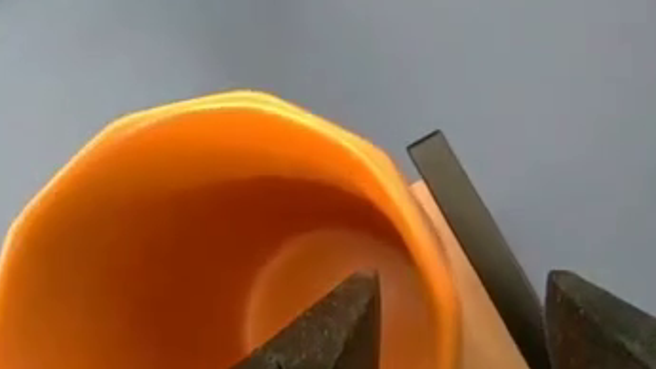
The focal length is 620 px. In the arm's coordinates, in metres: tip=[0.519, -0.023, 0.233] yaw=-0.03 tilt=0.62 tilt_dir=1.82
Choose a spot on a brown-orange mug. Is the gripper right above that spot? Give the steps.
Brown-orange mug: pixel (192, 259)
Where the gripper would land: (487, 309)
Error right in the image ≈ -0.070 m
Error up in the image ≈ 0.012 m
Image right, in the arm's axes = (cos(yaw), sin(yaw)) = (cos(-0.03), sin(-0.03)) = (1.000, -0.030)
Image up, in the arm's axes = (-sin(yaw), cos(yaw)) = (0.030, 1.000)
Move = error right · image right + error up · image up = -0.070 · (1.000, -0.030) + 0.012 · (0.030, 1.000) = (-0.070, 0.014) m
Target = tip + move = (0.519, -0.023) + (-0.070, 0.014) = (0.449, -0.009) m
Distance to move = √((-0.070)² + 0.014²) = 0.071 m
Lined up (within 0.02 m)? 0.071 ≥ 0.02, so no
